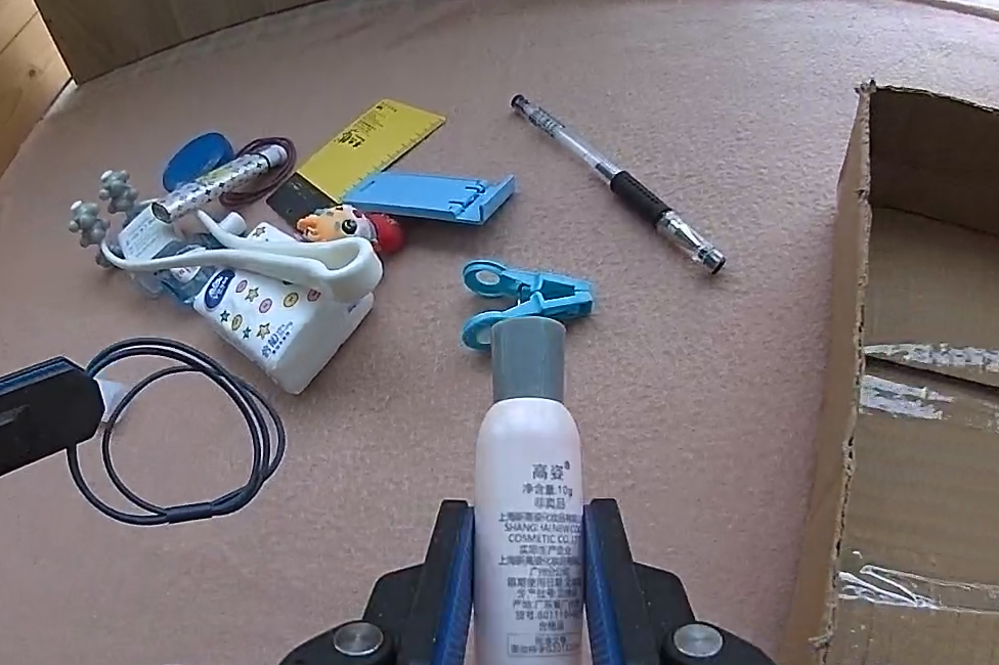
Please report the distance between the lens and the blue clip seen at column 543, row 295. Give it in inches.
The camera sees the blue clip seen at column 543, row 295 at a depth of 9.7 in.
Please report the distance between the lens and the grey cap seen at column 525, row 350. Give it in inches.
The camera sees the grey cap seen at column 525, row 350 at a depth of 4.3 in.
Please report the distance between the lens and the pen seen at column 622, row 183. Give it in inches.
The camera sees the pen seen at column 622, row 183 at a depth of 10.5 in.
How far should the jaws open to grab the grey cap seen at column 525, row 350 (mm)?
The grey cap seen at column 525, row 350 measures 13 mm across.
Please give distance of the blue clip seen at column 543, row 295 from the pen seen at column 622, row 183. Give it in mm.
Measured in 3D, the distance from the blue clip seen at column 543, row 295 to the pen seen at column 622, row 183 is 65 mm.
